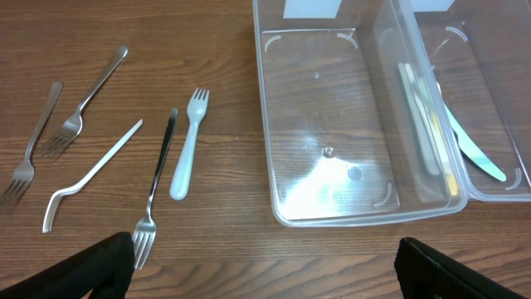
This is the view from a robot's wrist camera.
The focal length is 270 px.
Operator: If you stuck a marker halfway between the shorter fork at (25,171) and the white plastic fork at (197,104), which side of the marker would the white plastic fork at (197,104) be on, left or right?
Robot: Right
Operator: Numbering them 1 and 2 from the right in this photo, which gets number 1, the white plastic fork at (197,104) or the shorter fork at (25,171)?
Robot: The white plastic fork
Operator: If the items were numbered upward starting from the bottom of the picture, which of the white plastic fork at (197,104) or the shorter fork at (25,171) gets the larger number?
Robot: The white plastic fork
